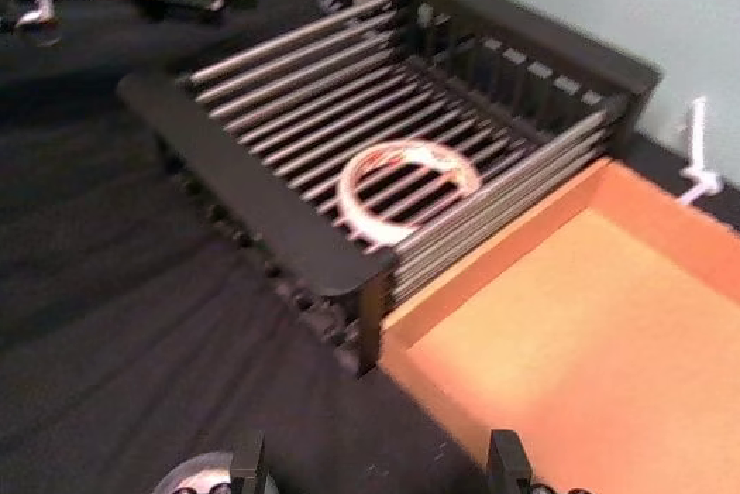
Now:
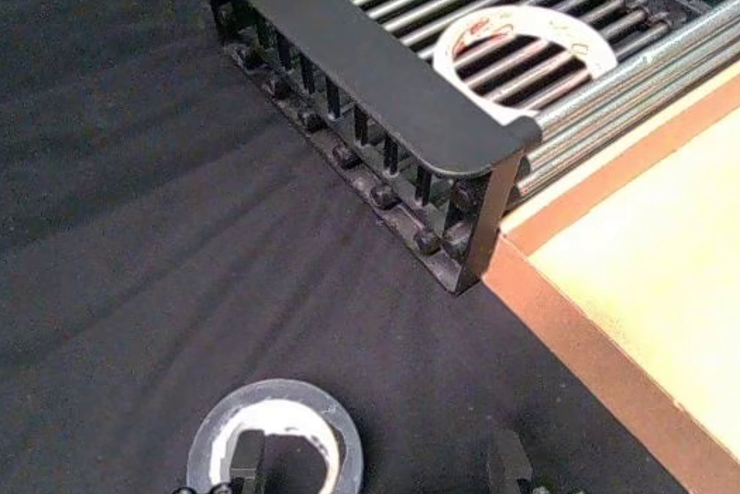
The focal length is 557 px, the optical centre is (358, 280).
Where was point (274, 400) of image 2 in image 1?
[211, 469]
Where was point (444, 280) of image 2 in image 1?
[349, 365]
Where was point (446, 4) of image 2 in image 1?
[349, 139]
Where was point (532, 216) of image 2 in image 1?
[406, 315]
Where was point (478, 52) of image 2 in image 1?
[375, 178]
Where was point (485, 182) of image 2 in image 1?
[361, 296]
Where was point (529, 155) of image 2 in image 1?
[396, 272]
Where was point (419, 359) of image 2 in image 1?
[329, 430]
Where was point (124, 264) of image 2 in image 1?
[86, 366]
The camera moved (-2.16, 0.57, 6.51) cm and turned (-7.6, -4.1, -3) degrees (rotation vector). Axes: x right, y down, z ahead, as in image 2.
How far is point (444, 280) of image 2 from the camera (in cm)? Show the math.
In image 1: (349, 365)
Lens distortion: small
With the camera's turn undone = (349, 365) rotated by (7.6, 4.1, 3) degrees = (386, 291)
Shift in x = 386 - 444 = -58 px
Pixels from centre = 386 - 358 = 28 px
Depth = (focal length * move right - pixels from centre * move ahead) / shift = (557 * (-2.16) - 28 * 6.51) / (-58) = (-1203.12 - 182.28) / (-58) = -1385.4 / (-58) = 23.9 cm
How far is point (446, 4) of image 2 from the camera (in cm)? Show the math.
In image 1: (349, 139)
Lens distortion: small
With the camera's turn undone = (349, 139) rotated by (7.6, 4.1, 3) degrees = (399, 58)
Shift in y = 58 - 4 = 54 px
Pixels from centre = 58 - 280 = -222 px
Depth = (focal length * move down - pixels from centre * move ahead) / shift = (557 * 0.57 - (-222) * 6.51) / 54 = (317.49 - (-1445.22)) / 54 = 1762.71 / 54 = 32.6 cm
